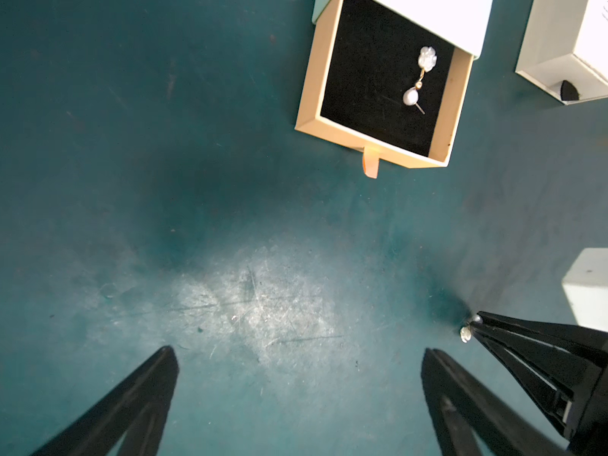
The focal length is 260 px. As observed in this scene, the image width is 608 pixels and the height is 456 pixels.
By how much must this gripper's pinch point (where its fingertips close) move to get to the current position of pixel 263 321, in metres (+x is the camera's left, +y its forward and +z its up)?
(0.025, 0.064, -0.006)

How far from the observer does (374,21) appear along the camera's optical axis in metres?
0.133

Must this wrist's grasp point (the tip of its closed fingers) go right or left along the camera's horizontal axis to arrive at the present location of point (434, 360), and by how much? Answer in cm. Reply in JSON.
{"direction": "right", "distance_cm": 4.6}

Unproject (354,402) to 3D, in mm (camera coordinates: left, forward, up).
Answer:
(-38, 197, -124)

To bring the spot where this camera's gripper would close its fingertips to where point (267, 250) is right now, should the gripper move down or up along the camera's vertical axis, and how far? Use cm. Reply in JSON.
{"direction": "up", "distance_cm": 3.6}

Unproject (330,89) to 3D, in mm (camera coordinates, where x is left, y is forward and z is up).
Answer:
(-14, 135, 69)

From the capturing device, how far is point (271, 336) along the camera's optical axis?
0.164 meters

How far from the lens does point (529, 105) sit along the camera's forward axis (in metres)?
0.212

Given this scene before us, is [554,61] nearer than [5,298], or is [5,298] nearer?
[5,298]

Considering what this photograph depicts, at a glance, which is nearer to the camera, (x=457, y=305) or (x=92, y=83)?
(x=92, y=83)

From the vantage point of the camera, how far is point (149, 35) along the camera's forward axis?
0.385 ft

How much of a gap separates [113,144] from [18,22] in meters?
0.053

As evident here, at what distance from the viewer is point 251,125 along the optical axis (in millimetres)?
139

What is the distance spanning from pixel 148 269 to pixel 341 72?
14.1 cm

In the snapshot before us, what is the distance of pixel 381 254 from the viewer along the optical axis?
183mm

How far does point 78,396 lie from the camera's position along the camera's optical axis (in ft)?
0.433

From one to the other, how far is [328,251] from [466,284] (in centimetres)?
13.6

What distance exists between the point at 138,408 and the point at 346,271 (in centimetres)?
12.9

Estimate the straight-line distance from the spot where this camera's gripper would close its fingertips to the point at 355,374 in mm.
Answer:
117

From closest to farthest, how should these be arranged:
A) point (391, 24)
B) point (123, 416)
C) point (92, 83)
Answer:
point (123, 416)
point (92, 83)
point (391, 24)

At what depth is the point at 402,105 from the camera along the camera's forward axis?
0.488 feet

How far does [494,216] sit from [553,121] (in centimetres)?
9.9

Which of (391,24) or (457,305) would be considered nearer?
(391,24)

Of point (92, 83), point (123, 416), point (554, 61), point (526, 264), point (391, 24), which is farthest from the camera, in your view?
point (526, 264)

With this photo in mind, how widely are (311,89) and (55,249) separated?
0.472ft

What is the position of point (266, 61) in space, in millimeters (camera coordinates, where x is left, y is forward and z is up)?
(20, 137, 85)

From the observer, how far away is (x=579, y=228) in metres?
0.265
